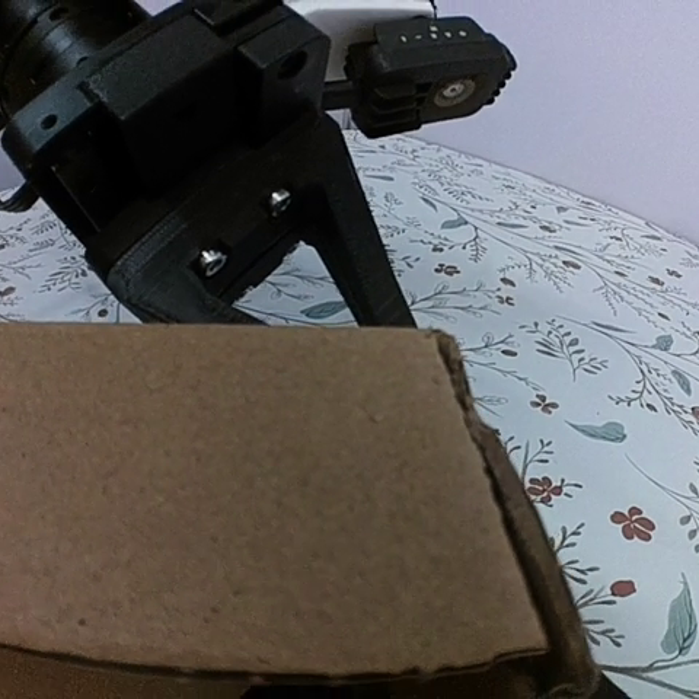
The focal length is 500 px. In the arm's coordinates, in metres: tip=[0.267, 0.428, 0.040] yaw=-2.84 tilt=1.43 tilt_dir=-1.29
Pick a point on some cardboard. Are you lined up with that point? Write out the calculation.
Cardboard: at (204, 513)
Spot straight below the gripper: (408, 660)
Error right in the picture ≈ -0.032 m
Error up in the picture ≈ -0.017 m (measured in the arm's xy plane; from this camera angle, the point appears above the landing spot)
Picture right, in the arm's axes = (cos(yaw), sin(yaw)) = (cos(-2.84), sin(-2.84)) = (-0.955, -0.297)
Picture up, in the arm's axes = (-sin(yaw), cos(yaw)) = (0.297, -0.955)
Move = error right × picture right + error up × picture up = -0.032 × (-0.955, -0.297) + (-0.017) × (0.297, -0.955) = (0.026, 0.026) m
Goal = tip + move = (0.267, 0.428) + (0.026, 0.026) = (0.293, 0.454) m
Distance to move = √(0.026² + 0.026²) = 0.037 m
Lined up (within 0.02 m)? 0.037 ≥ 0.02, so no
